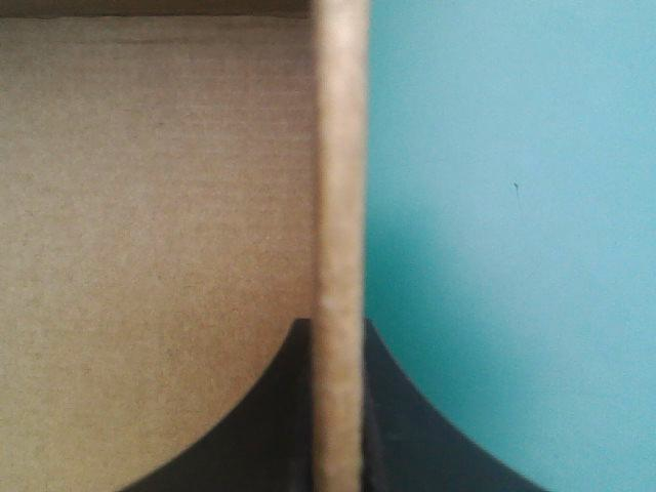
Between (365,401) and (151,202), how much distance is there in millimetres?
104

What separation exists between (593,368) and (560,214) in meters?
0.08

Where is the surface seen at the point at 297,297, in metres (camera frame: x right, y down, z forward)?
(-0.009, 0.024, 0.159)

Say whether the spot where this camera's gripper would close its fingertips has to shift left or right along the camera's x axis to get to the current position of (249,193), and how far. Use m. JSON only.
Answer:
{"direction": "left", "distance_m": 0.025}

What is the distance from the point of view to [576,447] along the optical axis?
0.809ft

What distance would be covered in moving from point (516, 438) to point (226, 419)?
221 millimetres

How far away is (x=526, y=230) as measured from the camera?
0.889 ft

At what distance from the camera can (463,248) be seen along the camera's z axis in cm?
27.7

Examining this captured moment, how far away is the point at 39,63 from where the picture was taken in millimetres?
155

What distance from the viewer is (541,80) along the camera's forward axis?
0.930 ft

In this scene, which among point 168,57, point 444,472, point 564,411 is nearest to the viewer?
point 444,472

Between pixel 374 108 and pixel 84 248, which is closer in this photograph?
pixel 84 248

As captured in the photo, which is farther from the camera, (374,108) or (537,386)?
(374,108)

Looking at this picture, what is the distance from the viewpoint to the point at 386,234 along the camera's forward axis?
0.950ft

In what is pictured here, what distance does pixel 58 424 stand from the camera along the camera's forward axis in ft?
0.56

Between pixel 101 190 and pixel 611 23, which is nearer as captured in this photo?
pixel 101 190

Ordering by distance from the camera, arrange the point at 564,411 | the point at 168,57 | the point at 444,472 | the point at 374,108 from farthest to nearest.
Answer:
1. the point at 374,108
2. the point at 564,411
3. the point at 168,57
4. the point at 444,472

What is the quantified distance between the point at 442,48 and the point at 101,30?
8.14 inches

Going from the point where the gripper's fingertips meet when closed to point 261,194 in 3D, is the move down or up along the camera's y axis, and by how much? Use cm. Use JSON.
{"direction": "up", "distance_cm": 4.1}

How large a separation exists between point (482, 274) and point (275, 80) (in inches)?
6.76

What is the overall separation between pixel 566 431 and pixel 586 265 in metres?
0.08

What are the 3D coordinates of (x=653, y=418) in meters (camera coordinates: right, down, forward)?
(0.154, 0.093, 0.241)

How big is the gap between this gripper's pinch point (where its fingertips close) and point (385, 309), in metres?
0.16

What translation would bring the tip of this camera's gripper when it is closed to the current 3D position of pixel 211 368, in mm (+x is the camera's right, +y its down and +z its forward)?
(-39, 15, 43)

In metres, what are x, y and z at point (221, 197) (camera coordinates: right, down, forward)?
(-0.033, -0.008, 0.157)

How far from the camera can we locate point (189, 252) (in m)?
0.16

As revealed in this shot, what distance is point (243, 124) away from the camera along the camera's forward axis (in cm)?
15.3
